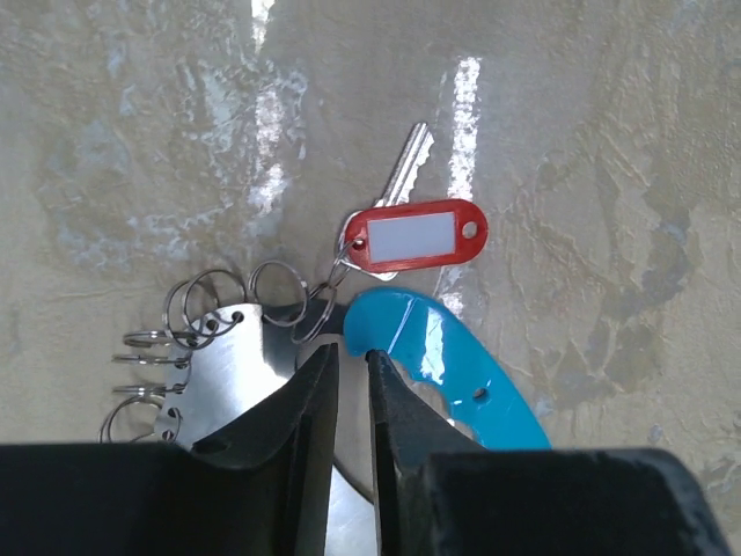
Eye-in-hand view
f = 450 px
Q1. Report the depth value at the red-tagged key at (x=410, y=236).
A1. 15.3 centimeters

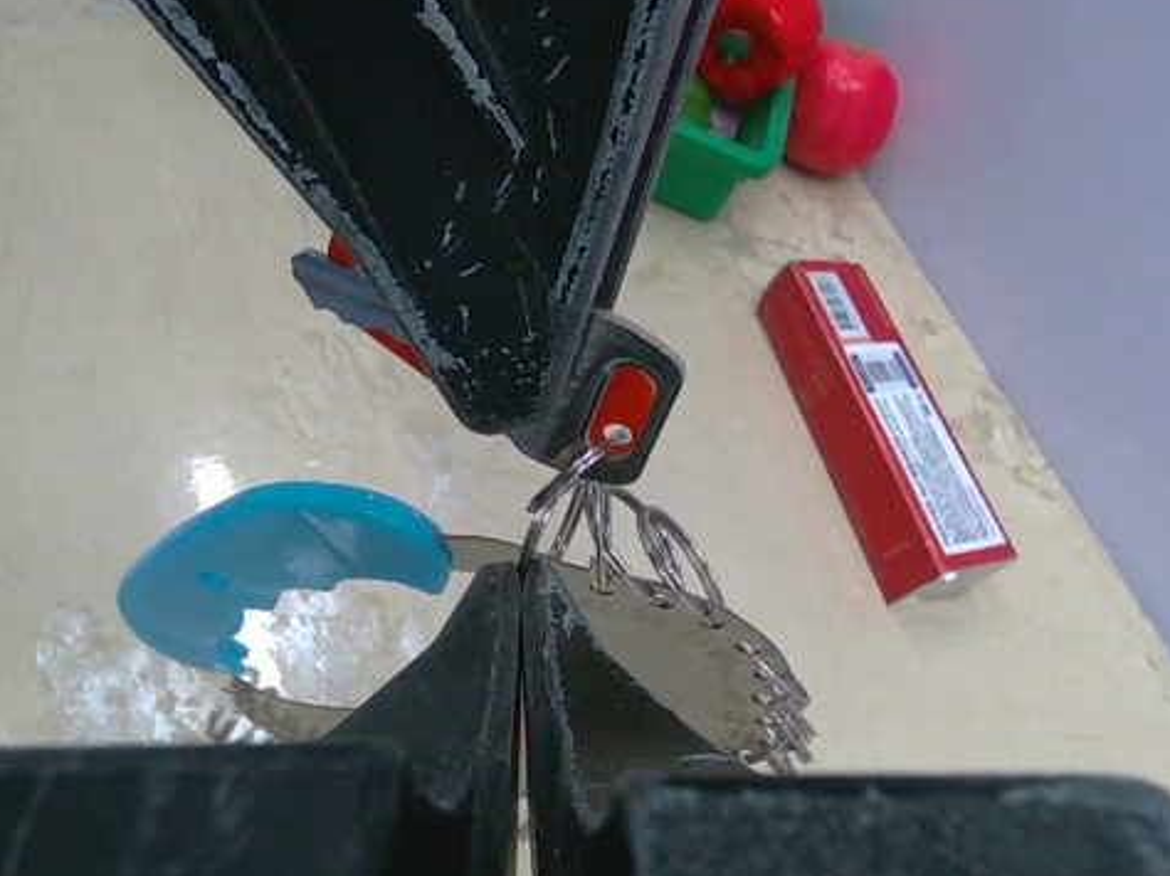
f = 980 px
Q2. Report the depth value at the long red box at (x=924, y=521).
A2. 45.4 centimeters

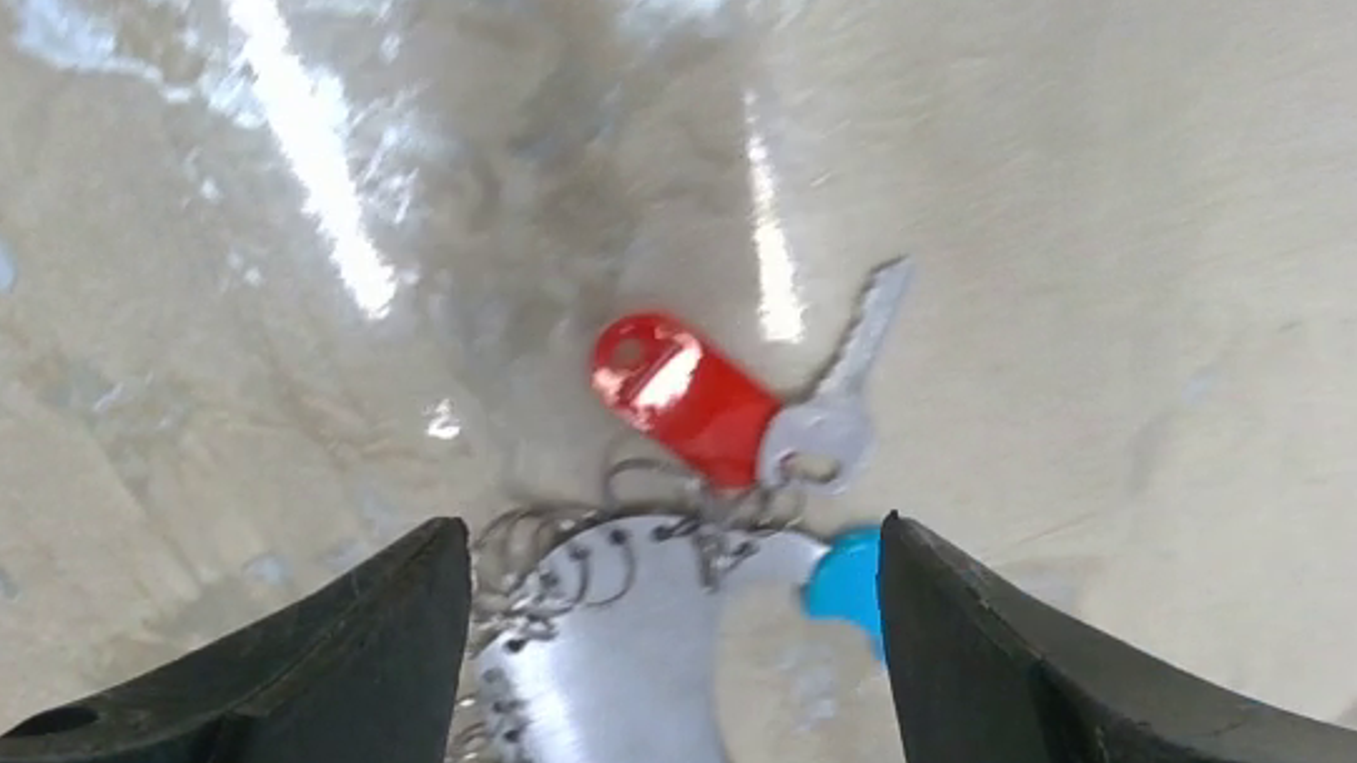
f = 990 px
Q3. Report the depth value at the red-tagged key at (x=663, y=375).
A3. 19.6 centimeters

